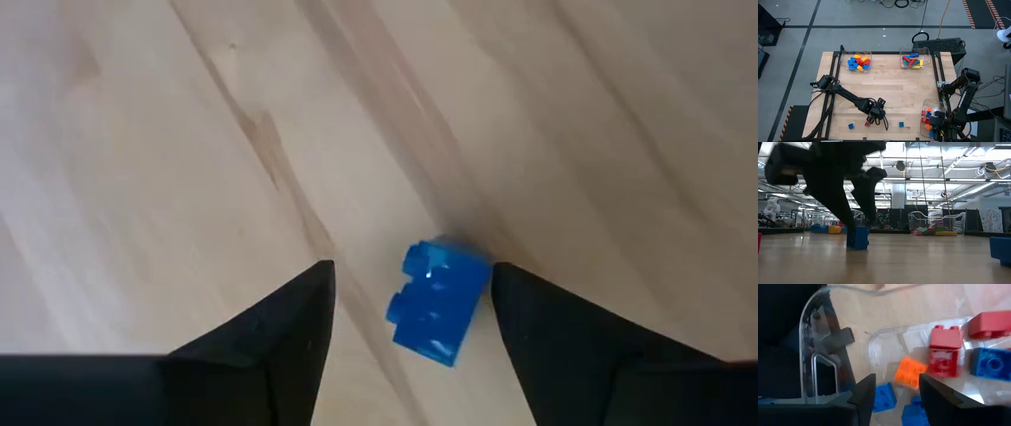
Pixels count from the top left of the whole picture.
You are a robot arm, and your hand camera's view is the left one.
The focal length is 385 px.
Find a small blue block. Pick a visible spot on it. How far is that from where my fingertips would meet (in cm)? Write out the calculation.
Where the fingertips would meet: pixel (418, 284), depth ~ 11.0 cm
Small blue block: pixel (438, 299), depth ~ 11.7 cm
Ahead = object depth - fingertip depth = 11.7 - 11.0 = 0.7 cm
Right of the fingertips ~ 0.7 cm
Down from the fingertips ~ 0.6 cm
Straight-line distance = sqrt(ahead**2 + right**2 + down**2) = sqrt(0.7**2 + 0.7**2 + 0.6**2) = 1.2 cm
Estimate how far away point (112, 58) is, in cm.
17.7
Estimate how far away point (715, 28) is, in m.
0.12
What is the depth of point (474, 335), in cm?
13.8
